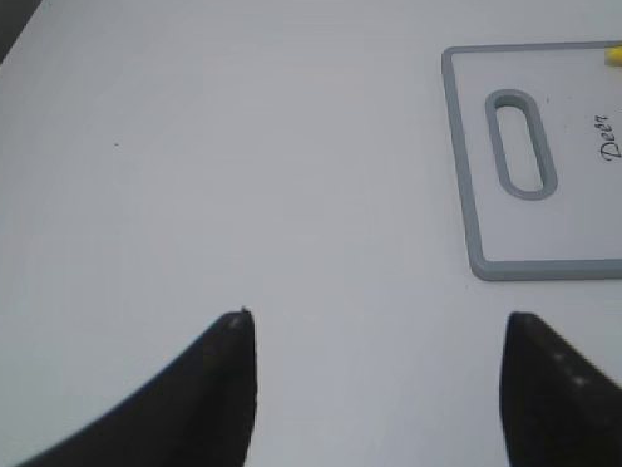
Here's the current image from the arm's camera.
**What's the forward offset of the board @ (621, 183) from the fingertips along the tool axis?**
30.7 cm

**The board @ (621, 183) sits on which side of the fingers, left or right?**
right

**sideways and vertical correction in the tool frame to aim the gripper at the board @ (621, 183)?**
right: 17.3 cm / down: 7.0 cm

